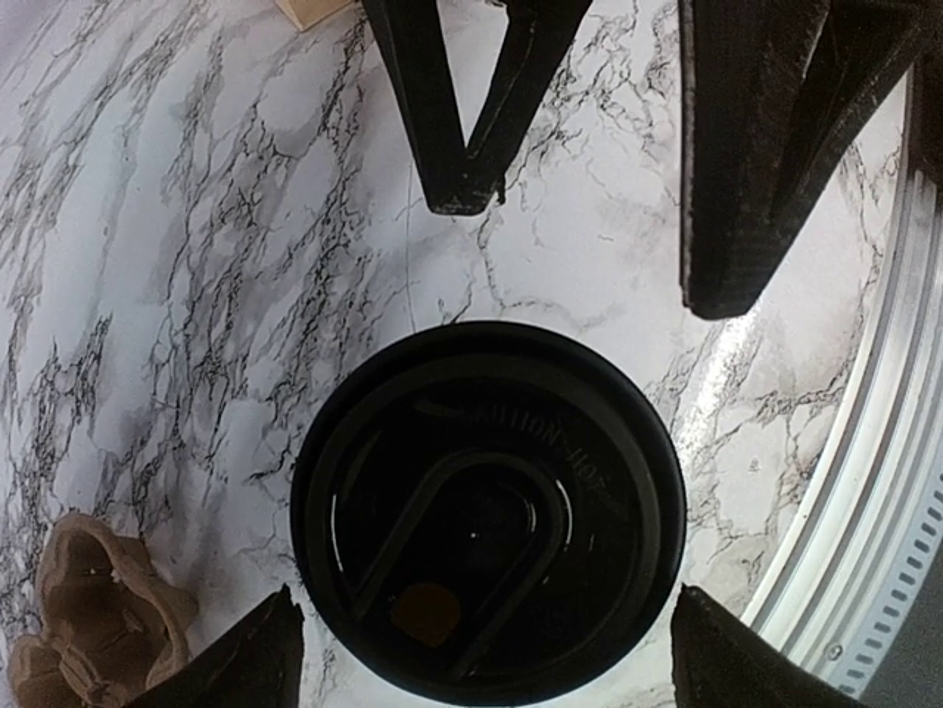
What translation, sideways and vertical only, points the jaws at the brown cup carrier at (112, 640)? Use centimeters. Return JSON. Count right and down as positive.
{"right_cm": -21.4, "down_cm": 14.2}

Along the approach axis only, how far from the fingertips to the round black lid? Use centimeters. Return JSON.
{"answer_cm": 1.4}

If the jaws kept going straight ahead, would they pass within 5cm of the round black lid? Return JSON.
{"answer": true}

